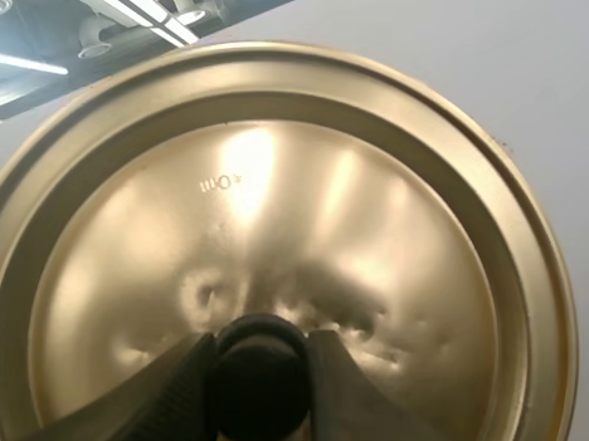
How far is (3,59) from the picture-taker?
310.2 centimetres

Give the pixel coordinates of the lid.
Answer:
(337, 197)

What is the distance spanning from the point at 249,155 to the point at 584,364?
0.47 m

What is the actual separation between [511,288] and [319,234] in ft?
0.20

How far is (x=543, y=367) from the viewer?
0.460ft

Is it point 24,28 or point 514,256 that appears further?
point 24,28

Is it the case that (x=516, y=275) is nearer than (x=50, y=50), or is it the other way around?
(x=516, y=275)

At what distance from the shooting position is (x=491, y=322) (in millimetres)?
148

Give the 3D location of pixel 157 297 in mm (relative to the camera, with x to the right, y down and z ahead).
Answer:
(-40, 23, 147)

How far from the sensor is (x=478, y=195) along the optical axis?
14.8 cm

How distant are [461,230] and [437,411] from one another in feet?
0.18

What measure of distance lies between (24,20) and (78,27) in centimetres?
31.3

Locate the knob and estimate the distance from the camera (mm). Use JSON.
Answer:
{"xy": [259, 380], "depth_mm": 111}

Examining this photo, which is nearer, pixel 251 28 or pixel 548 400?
pixel 548 400

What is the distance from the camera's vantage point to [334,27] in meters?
0.41

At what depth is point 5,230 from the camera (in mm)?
148

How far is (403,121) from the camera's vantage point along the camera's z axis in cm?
15.1

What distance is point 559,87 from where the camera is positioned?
414mm

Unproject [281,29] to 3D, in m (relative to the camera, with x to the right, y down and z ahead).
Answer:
(-0.010, -0.160, 0.418)
